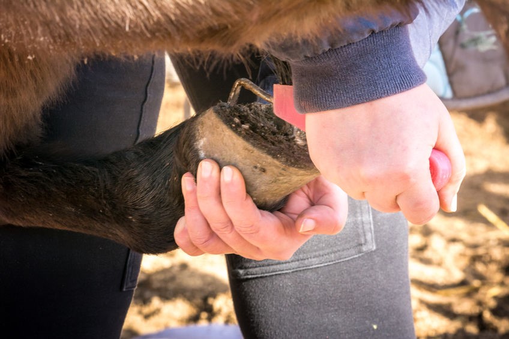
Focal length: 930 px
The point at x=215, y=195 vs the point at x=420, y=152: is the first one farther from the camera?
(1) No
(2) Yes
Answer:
2
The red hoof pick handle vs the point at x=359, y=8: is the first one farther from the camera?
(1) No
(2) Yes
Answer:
2
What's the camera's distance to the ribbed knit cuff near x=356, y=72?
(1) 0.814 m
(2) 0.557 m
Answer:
2
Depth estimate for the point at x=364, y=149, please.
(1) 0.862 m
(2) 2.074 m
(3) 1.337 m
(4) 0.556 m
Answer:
4
